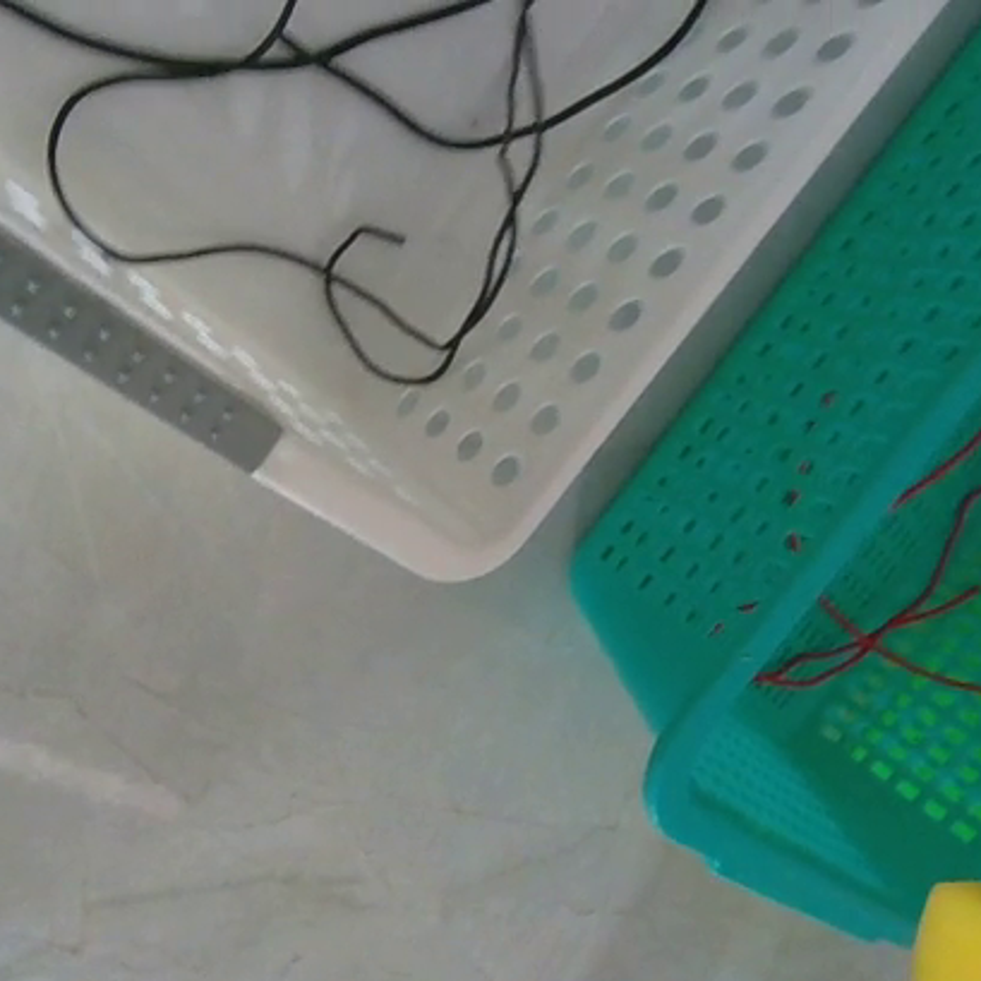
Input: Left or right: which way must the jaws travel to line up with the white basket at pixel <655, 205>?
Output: Easy: right.
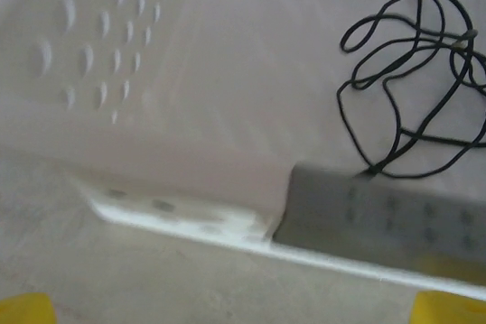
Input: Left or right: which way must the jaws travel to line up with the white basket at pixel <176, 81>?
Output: Easy: left.
